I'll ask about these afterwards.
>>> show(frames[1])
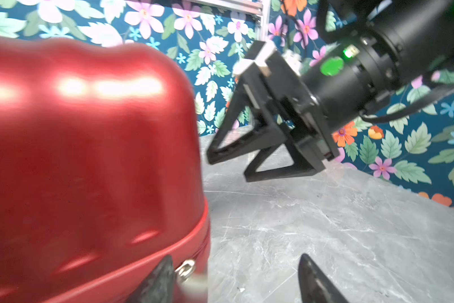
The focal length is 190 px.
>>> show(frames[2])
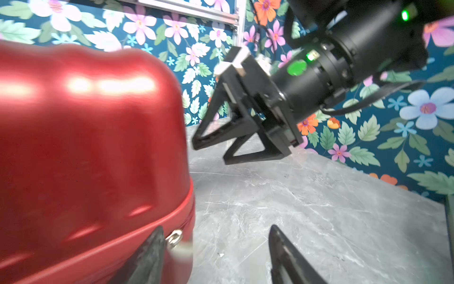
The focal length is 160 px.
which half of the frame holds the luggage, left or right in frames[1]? left
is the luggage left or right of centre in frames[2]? left
